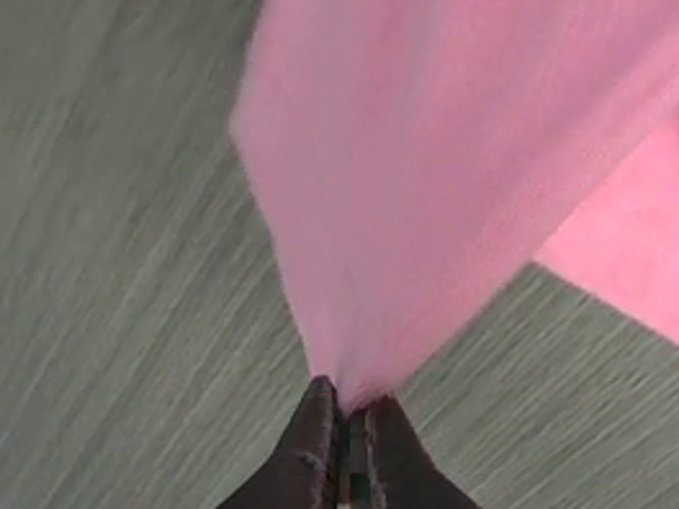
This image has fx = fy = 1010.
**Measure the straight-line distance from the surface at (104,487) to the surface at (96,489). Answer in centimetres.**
roughly 0.3 cm

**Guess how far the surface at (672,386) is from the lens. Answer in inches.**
roughly 10.3 in

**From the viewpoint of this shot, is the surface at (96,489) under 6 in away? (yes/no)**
no

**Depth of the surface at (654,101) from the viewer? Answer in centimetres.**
roughly 21.5 cm

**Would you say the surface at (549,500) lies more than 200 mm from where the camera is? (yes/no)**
yes

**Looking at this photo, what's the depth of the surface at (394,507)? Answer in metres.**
roughly 0.094 m

